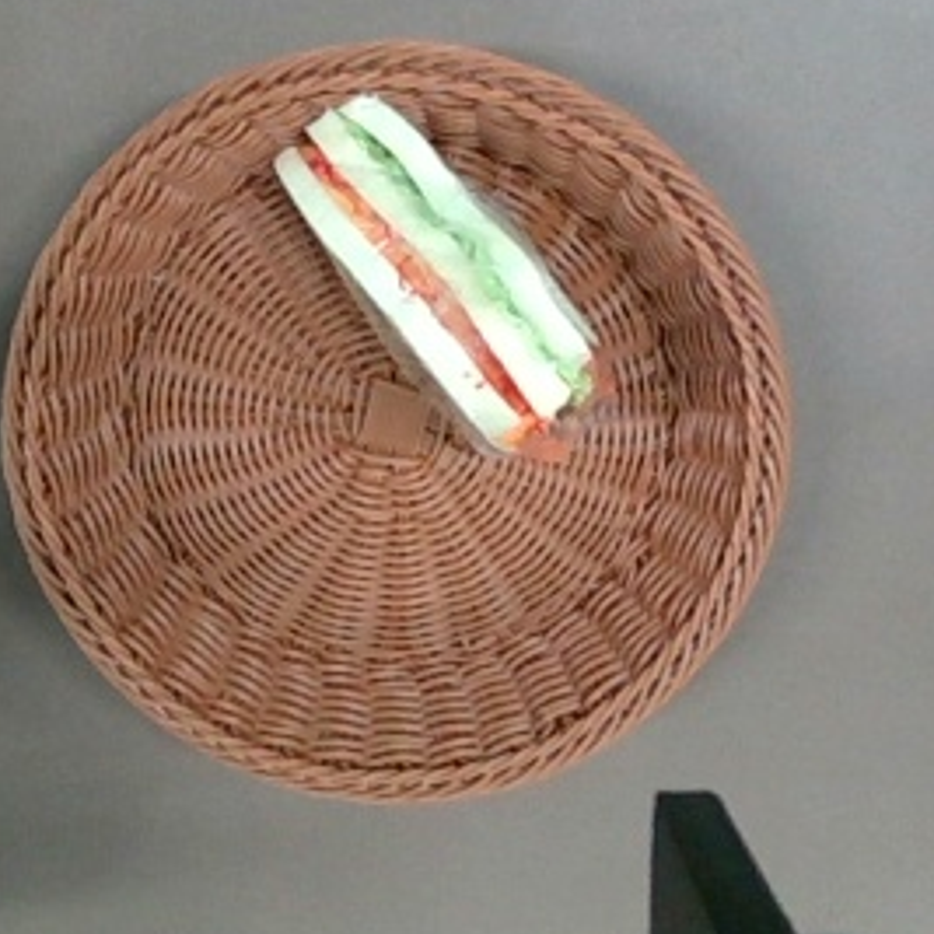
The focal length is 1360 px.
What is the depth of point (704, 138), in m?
0.53
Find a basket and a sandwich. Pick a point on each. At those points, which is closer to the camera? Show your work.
Basket: pixel (225, 550), depth ≈ 55.8 cm
Sandwich: pixel (435, 278), depth ≈ 44.4 cm
Compare the depths: 44.4 < 55.8
Closer: sandwich
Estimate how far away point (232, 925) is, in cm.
61.2
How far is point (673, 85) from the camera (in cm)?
53.0
